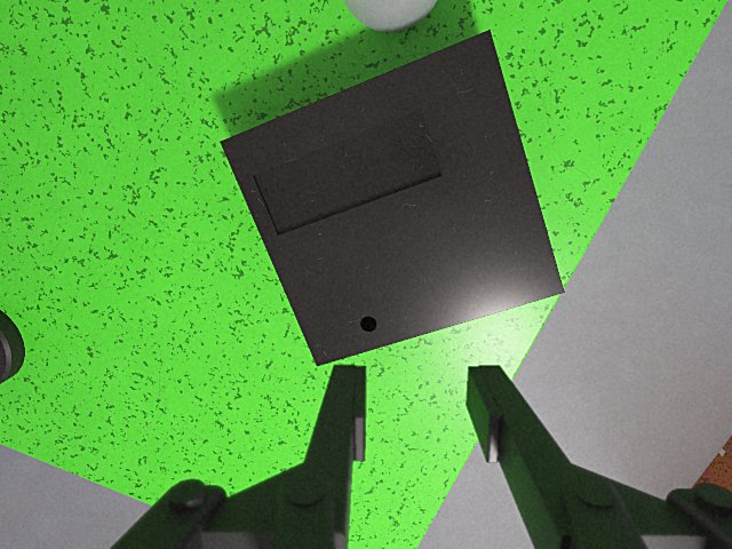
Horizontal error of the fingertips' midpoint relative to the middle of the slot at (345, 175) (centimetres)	5.7 cm
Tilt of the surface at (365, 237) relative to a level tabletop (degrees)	0°
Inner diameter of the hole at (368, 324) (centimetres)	1.3 cm
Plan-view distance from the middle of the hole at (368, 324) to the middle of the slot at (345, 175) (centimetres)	11.7 cm
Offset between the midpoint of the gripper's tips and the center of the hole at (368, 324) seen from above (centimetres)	10.1 cm
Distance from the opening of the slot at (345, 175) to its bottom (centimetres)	0.4 cm
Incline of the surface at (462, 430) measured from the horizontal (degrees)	0°
